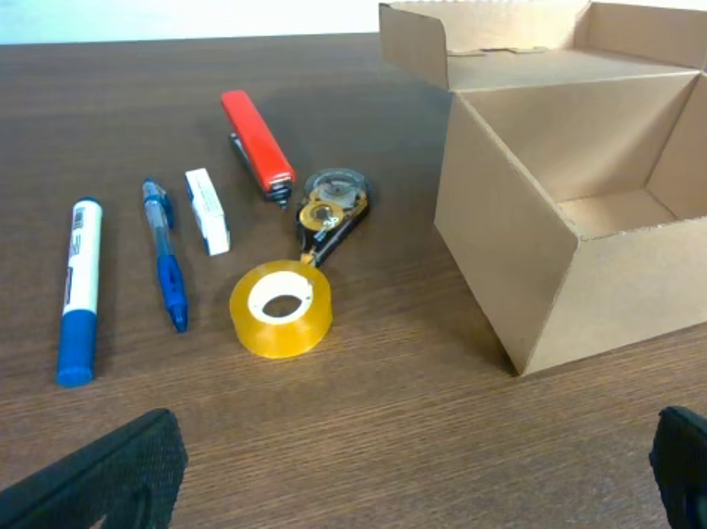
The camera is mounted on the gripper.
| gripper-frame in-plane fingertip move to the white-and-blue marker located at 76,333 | 0.175 m left; 0.067 m down |
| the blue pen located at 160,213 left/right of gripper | left |
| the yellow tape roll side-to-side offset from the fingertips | 0.074 m left |
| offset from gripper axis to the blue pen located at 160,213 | 0.172 m left; 0.038 m down |
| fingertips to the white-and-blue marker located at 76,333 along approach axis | 0.130 m |
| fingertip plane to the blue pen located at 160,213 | 0.225 m |
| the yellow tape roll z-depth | 0.251 m |
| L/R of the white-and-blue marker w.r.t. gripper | left |
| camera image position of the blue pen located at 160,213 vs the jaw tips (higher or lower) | higher |
